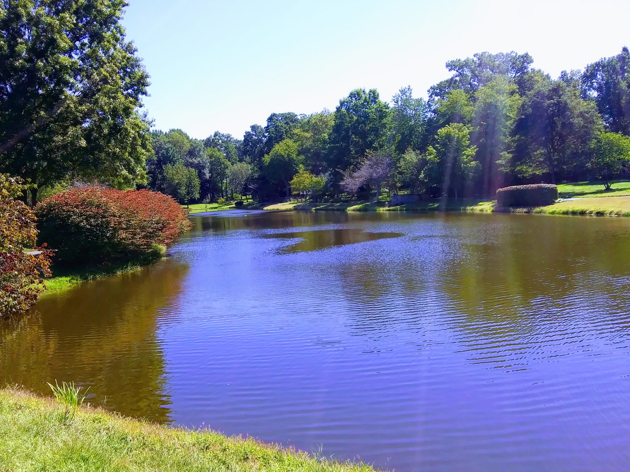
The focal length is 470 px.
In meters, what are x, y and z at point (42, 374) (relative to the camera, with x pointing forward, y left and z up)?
(8.74, 5.04, -2.57)

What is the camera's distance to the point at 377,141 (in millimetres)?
71125

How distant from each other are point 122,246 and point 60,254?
2.68 meters

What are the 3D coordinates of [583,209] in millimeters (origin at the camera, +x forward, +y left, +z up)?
(34094, -19415, 1948)

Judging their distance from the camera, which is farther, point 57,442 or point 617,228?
point 617,228

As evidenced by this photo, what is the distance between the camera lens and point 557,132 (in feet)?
167

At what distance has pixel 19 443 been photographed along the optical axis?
471cm

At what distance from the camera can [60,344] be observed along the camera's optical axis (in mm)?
10602

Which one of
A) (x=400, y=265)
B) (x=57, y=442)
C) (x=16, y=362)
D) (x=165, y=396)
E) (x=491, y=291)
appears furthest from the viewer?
(x=400, y=265)

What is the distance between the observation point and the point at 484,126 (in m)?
52.2

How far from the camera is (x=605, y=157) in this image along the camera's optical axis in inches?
1721

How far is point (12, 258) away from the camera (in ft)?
39.8

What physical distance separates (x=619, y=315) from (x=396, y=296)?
546cm

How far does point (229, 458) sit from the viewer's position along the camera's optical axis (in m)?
4.87

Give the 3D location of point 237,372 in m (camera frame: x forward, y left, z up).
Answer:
(8.47, 1.40, -2.45)

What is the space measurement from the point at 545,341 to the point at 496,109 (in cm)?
4686

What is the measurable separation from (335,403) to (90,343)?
6.45m

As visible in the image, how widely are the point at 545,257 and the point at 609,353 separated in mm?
10667

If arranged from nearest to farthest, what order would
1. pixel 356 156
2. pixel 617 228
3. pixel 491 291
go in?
1. pixel 491 291
2. pixel 617 228
3. pixel 356 156

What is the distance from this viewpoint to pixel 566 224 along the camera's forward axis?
28.8 meters

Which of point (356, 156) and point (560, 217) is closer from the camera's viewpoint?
point (560, 217)

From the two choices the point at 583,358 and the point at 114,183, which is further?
the point at 114,183

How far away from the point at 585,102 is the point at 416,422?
59015 mm
